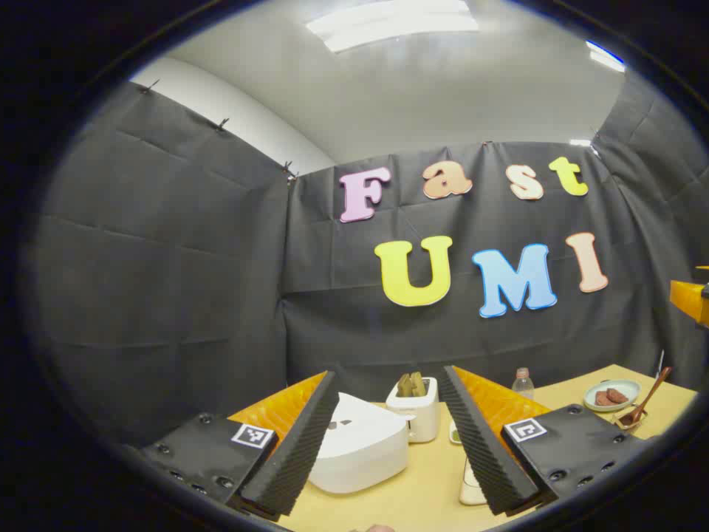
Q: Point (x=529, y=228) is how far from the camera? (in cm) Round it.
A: 83
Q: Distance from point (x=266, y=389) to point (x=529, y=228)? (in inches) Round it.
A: 60
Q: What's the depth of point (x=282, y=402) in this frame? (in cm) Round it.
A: 10
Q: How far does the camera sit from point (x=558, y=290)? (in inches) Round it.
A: 27
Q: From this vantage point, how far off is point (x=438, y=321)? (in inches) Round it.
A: 36
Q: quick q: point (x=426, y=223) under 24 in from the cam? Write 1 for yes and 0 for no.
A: 0
